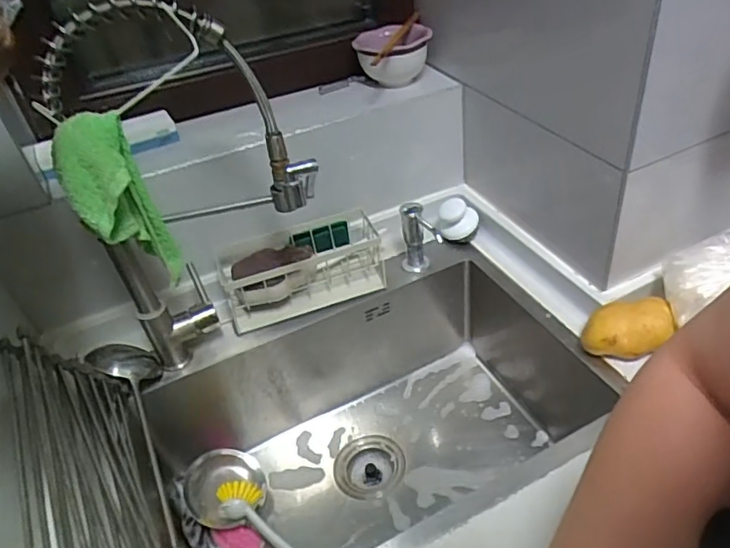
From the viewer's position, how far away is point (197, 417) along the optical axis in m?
0.834

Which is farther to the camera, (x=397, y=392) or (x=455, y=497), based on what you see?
(x=397, y=392)

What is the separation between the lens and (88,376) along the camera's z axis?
2.292 ft

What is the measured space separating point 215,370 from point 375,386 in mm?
300

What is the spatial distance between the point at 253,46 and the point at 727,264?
0.724 m

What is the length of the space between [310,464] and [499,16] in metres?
0.752

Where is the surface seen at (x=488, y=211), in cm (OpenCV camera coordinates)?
(20.9, -10.6, 92.8)

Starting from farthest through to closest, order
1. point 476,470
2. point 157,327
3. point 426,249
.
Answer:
point 426,249, point 476,470, point 157,327

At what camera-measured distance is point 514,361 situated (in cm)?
100.0

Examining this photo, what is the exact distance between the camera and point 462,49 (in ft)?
3.087

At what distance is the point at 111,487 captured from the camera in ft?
1.869

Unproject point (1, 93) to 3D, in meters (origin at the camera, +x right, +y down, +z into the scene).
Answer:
(-0.460, -0.230, 0.747)

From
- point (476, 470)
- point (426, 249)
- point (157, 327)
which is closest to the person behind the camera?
point (157, 327)

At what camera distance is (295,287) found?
0.817 metres

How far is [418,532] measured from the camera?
22.49 inches

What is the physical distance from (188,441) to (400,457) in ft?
1.056

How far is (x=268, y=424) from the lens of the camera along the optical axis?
2.964 ft

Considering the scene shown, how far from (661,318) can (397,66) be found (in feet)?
1.712

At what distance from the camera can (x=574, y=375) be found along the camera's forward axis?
0.984 meters

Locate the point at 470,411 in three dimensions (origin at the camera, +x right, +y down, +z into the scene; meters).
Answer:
(0.177, 0.228, 0.912)

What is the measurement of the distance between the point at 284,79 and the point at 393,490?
65.5 cm

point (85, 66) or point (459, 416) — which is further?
point (459, 416)
